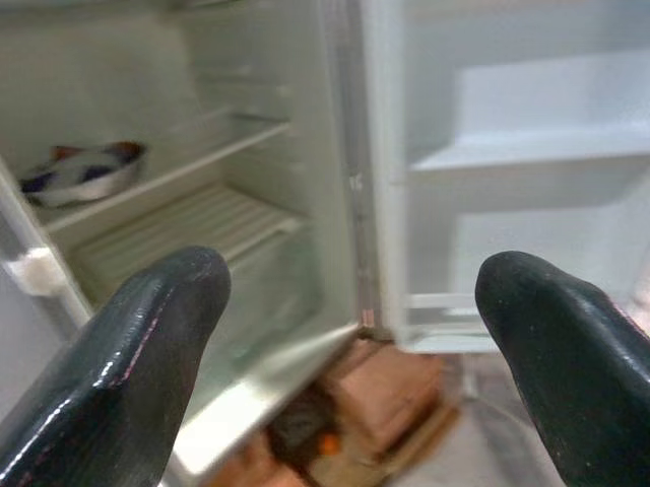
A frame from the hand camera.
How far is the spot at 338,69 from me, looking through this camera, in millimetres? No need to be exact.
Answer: 546
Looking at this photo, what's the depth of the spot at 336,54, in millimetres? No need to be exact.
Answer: 536
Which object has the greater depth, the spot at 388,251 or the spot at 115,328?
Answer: spot at 388,251
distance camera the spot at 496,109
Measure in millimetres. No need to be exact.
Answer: 534
